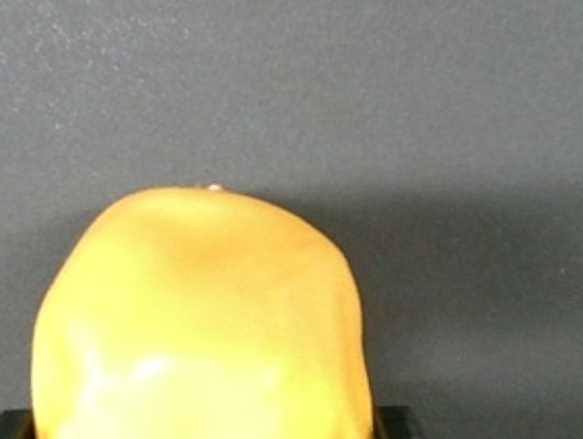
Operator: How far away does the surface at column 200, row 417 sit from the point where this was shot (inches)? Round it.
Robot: About 5 in from the camera.
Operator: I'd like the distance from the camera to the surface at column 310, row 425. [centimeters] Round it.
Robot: The surface at column 310, row 425 sits about 13 cm away.
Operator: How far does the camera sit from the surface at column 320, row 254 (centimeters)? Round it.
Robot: That's 16 cm.
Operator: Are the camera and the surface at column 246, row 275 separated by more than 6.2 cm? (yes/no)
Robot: yes
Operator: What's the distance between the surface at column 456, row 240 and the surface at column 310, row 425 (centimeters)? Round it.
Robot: It's about 6 cm.
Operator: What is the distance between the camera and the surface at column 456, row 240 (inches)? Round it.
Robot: Depth: 7 in.
